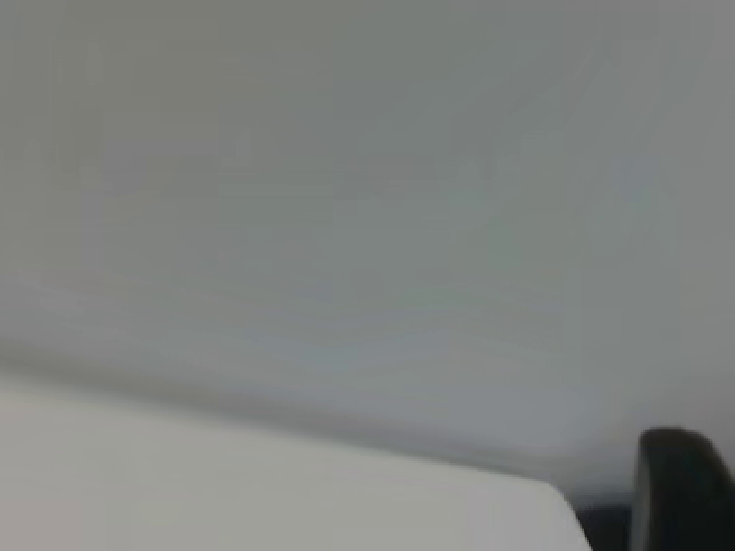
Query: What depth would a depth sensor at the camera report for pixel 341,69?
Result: 49.8cm.
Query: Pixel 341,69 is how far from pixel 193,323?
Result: 20.6cm.
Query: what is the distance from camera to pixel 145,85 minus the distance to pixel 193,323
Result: -16.5cm.
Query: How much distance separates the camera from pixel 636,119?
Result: 59.8cm.
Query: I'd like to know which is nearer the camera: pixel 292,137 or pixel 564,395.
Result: Pixel 292,137.
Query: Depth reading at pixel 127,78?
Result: 46.9cm.
